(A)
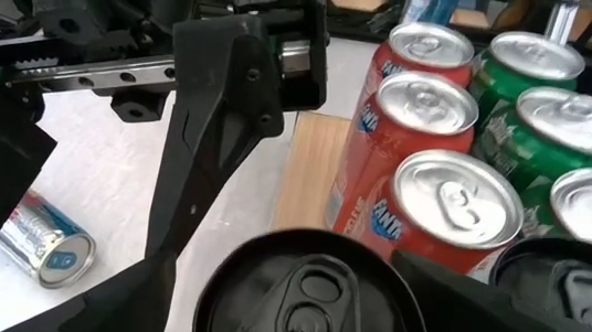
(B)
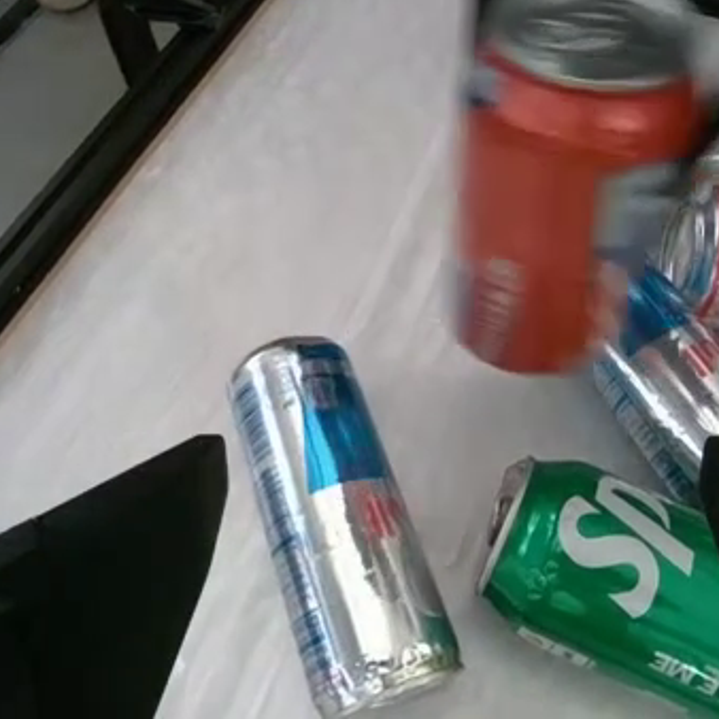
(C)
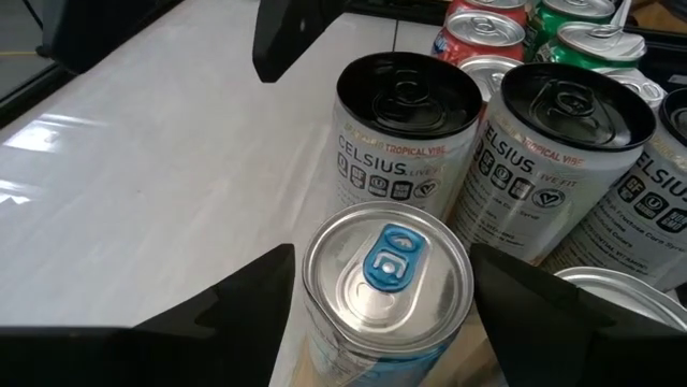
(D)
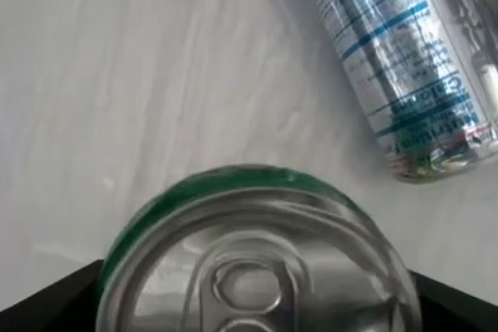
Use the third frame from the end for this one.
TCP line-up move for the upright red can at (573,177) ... 3.5 centimetres to the right / 3.5 centimetres up
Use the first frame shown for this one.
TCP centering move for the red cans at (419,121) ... 8.2 centimetres to the right / 3.1 centimetres up
